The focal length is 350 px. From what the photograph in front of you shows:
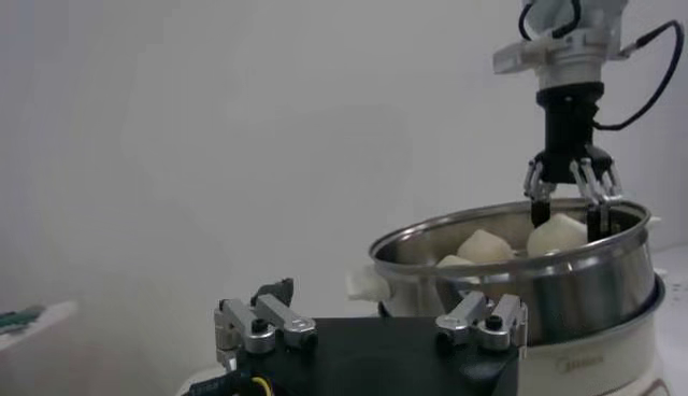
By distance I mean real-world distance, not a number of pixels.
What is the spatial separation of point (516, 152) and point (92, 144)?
0.842m

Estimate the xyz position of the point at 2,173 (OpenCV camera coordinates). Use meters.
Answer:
(-0.650, -0.052, 0.660)

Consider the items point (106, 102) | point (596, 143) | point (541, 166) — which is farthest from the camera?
point (596, 143)

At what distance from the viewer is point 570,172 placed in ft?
1.359

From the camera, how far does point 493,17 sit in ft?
2.339

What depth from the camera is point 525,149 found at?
73.4 cm

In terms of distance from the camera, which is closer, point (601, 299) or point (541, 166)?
point (601, 299)

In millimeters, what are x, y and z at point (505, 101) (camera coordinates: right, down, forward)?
(327, -205, 725)

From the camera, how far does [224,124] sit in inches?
27.00

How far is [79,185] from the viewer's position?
0.672 meters

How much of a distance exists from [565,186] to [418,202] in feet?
1.058

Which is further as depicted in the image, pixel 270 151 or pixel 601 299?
pixel 270 151

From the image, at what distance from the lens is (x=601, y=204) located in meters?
0.377

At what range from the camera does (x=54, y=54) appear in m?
0.655

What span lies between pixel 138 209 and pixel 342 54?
50.1cm

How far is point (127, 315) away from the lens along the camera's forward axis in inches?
27.31

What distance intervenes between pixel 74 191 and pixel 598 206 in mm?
848

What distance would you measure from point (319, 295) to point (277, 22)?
1.791ft

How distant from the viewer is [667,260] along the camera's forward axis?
28.40 inches

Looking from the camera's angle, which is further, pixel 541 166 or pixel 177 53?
pixel 177 53

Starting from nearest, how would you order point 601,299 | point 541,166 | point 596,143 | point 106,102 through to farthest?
point 601,299 < point 541,166 < point 106,102 < point 596,143

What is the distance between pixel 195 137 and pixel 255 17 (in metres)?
0.258

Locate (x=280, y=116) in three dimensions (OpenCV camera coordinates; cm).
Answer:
(-13.2, -16.6, 69.3)
